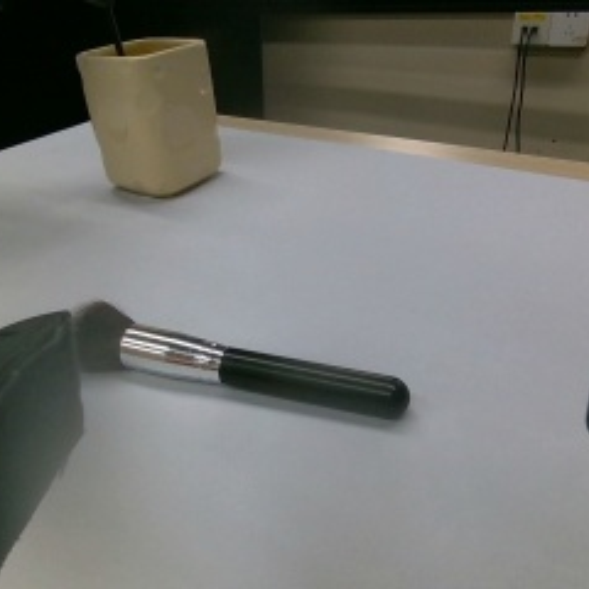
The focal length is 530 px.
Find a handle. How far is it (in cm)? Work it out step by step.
Pixel: (369, 393)
Edge pixels: (222, 366), (408, 401)
Apparent size = √((408 - 222)² + (401 - 366)²) = 189 px
True size ≈ 7.9 cm
Depth = focal length · true size / apparent size = 530 · 7.9 / 189 = 22.2 cm
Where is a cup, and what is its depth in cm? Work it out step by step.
Pixel: (148, 84)
Edge pixels: (95, 129), (213, 105)
Apparent size = √((213 - 95)² + (129 - 105)²) = 120 px
True size ≈ 9.5 cm
Depth = focal length · true size / apparent size = 530 · 9.5 / 120 = 42.0 cm
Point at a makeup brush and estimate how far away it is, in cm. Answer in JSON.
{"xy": [119, 344], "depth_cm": 24.7}
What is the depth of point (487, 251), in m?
0.322
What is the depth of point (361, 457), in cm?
20.1
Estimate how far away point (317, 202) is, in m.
0.403
